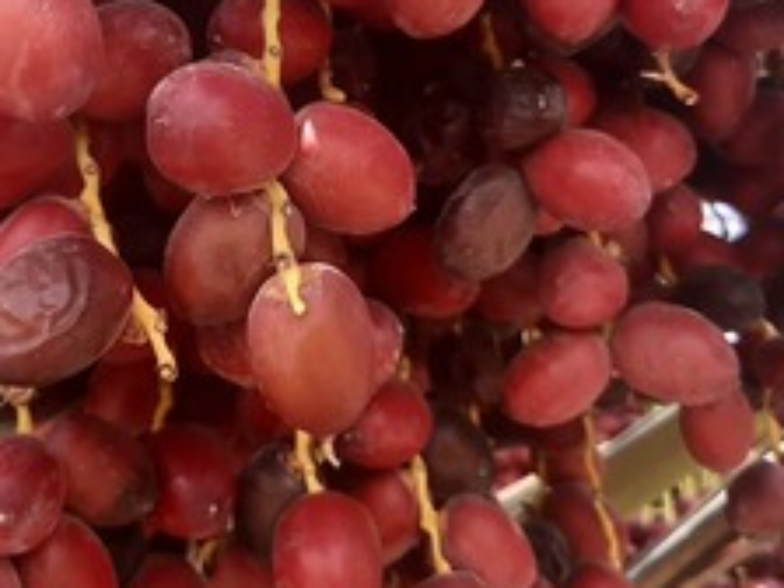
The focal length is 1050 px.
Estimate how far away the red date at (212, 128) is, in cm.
23.2
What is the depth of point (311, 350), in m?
0.221
